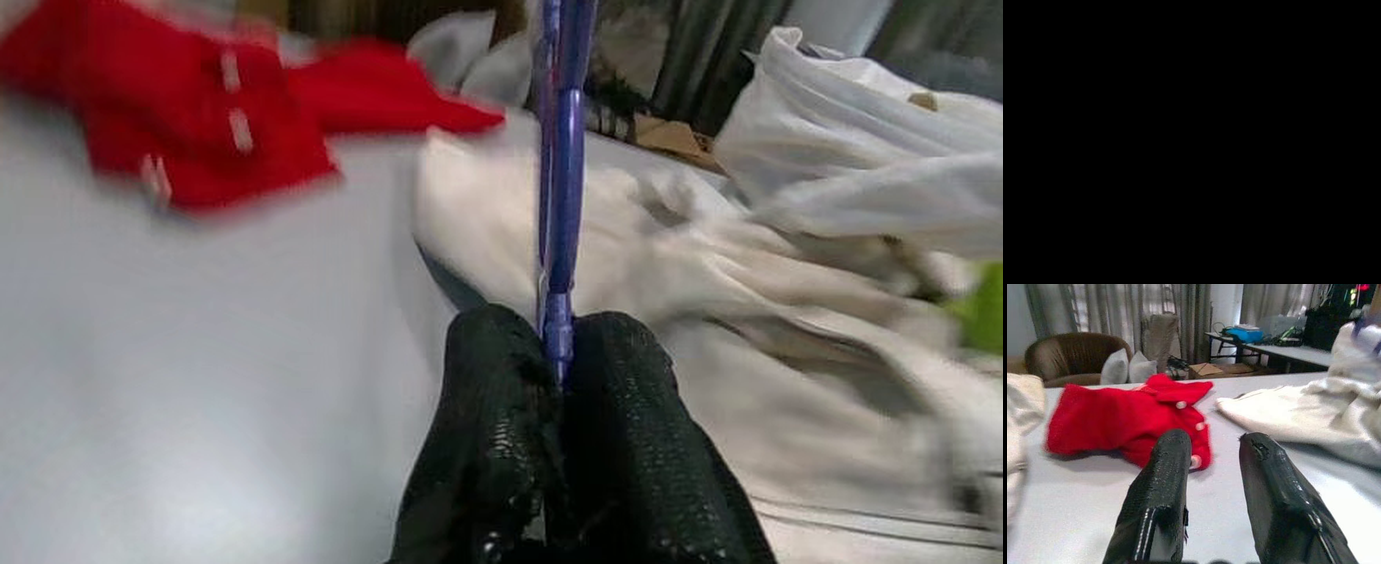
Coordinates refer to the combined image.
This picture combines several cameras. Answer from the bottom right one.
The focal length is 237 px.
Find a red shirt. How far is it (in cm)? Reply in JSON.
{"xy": [1124, 421], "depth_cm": 30.8}
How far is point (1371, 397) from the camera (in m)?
0.372
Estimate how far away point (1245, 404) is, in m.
0.490
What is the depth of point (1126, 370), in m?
1.284
